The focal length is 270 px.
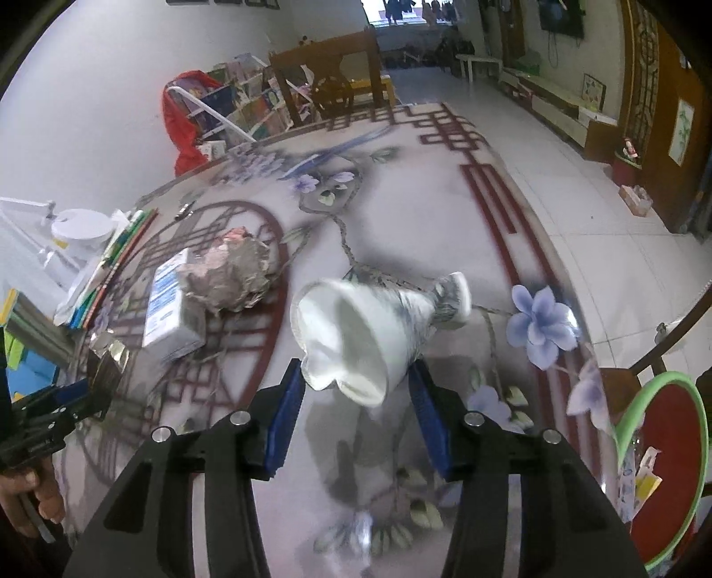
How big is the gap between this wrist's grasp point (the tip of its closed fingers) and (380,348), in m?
0.033

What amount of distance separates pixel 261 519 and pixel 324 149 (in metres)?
0.460

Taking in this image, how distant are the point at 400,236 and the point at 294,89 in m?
1.720

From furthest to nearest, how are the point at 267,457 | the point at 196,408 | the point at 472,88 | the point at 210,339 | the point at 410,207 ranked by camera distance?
the point at 472,88 → the point at 410,207 → the point at 210,339 → the point at 196,408 → the point at 267,457

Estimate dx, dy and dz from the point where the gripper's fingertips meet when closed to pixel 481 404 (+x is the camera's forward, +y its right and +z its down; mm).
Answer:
(16, 75, 27)

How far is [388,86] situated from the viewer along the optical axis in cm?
135.4

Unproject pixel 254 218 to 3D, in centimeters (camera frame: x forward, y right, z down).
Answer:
(31.5, -12.7, -10.2)

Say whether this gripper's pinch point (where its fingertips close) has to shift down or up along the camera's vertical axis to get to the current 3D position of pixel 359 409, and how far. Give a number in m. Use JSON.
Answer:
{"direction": "down", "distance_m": 0.032}

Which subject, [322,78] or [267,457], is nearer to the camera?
[267,457]

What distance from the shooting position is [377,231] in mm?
247

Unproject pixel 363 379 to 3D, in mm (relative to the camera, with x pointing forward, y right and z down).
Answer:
(110, 3, 33)

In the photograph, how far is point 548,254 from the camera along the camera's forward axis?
19.0cm

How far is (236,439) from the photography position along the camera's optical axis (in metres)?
0.064

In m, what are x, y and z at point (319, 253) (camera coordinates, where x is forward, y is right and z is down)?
(0.248, -0.034, -0.042)

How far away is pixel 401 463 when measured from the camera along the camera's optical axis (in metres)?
0.138

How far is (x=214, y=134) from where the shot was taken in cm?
80.9

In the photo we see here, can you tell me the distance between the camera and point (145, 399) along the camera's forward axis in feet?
0.665

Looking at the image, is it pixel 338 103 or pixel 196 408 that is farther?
pixel 338 103

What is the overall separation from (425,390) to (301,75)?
6.628ft

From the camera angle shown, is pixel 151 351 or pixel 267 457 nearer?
pixel 267 457

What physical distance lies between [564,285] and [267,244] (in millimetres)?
284

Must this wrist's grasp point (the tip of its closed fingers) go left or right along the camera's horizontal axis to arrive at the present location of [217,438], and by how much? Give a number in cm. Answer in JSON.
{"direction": "left", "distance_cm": 4.0}

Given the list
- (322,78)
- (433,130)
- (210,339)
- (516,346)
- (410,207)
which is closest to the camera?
(516,346)

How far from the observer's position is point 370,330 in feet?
0.337

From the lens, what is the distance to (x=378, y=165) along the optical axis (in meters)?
0.317

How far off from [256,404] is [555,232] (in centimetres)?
150.1
